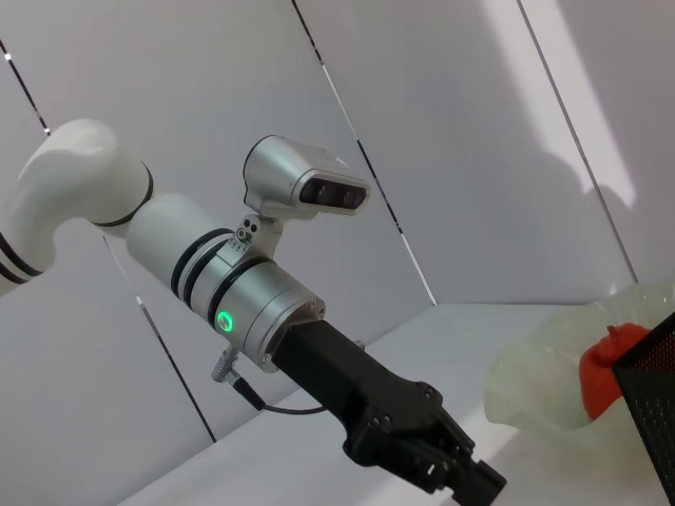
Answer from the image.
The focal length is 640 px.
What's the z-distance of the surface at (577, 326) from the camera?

590 mm.

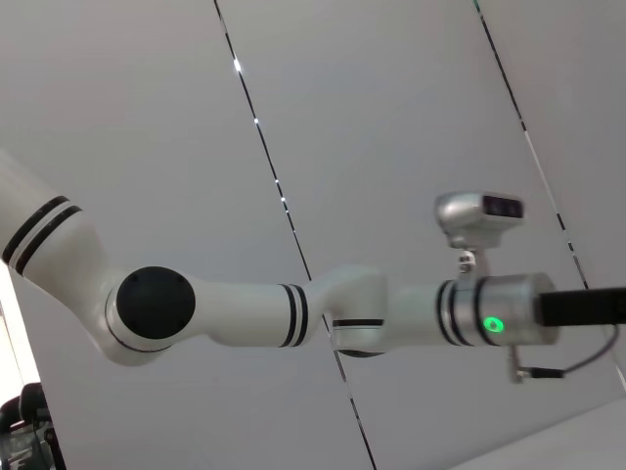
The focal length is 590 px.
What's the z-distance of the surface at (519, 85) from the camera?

938 mm.

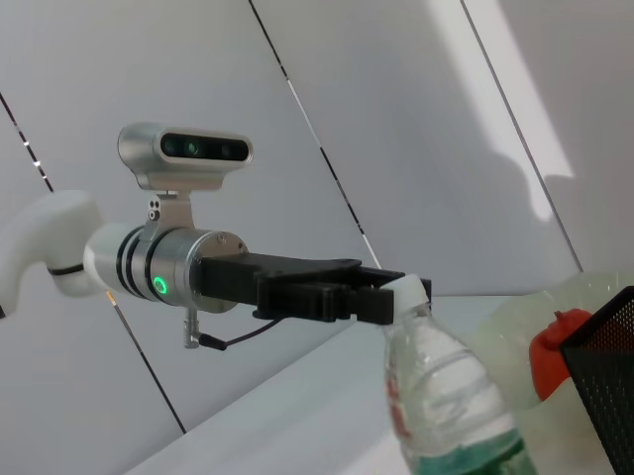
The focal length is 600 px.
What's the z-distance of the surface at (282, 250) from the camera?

985 mm.

